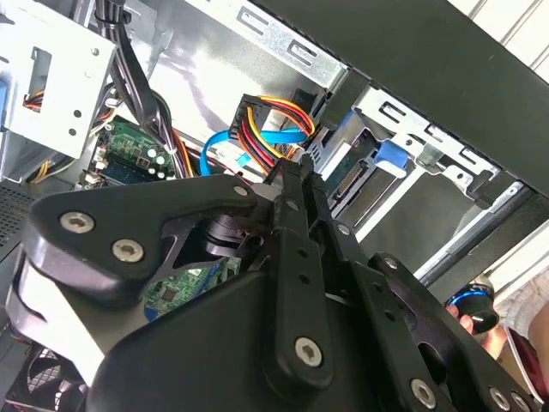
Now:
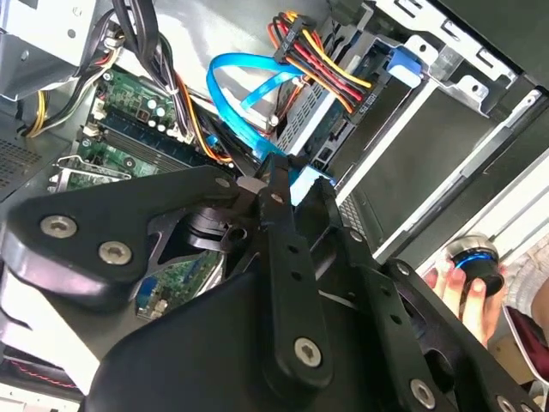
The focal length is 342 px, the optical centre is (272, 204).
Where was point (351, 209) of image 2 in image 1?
hidden
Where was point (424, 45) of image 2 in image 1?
[410, 140]
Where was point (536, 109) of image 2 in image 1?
[518, 199]
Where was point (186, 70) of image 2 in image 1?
[185, 119]
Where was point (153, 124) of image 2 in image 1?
[153, 171]
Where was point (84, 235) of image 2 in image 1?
on the gripper
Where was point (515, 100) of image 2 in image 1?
[498, 192]
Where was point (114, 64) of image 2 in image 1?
[115, 116]
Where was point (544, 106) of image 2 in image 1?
[525, 197]
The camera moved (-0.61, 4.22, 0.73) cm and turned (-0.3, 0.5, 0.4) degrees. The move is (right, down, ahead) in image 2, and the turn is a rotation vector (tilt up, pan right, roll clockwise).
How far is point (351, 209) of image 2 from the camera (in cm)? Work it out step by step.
Match in image 1: hidden, so can't triangulate
Estimated depth ≈ 28.7 cm
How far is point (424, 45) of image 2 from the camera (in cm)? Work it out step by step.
Match in image 1: (410, 140)
Lens distortion: small
Corrected for the turn = (410, 140) rotated by (0.3, -0.5, -0.4) degrees = (406, 137)
Disparity in y = 137 − 45 = 92 px
Pixels from centre = 137 − 204 = -67 px
Depth = (focal length × move down − pixels from centre × move ahead) ÷ disparity = (342 × 4.22 − (-67) × 0.73) ÷ 92 = (1443.24 − (-48.91)) ÷ 92 = 1492.15 ÷ 92 = 16.2 cm
